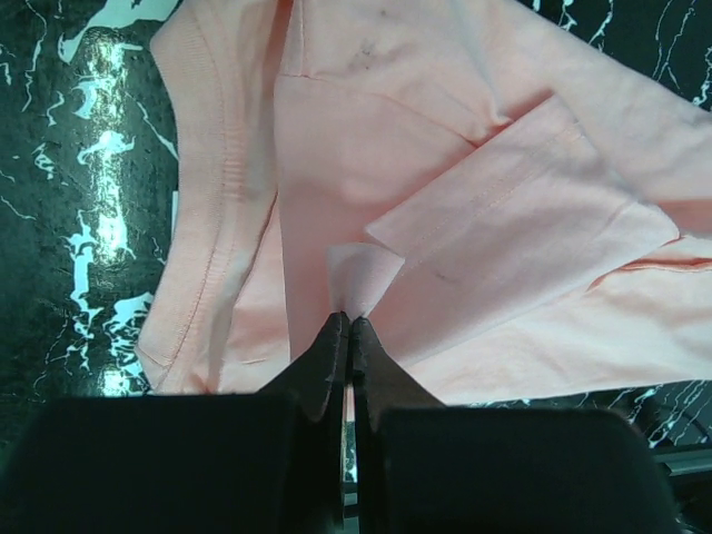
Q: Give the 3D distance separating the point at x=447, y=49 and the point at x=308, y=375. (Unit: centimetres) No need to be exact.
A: 16
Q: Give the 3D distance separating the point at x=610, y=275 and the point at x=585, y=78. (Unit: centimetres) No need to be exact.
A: 13
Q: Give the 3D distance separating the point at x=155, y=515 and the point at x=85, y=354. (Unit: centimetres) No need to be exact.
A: 22
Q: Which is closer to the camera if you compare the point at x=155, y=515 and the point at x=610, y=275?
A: point at x=155, y=515
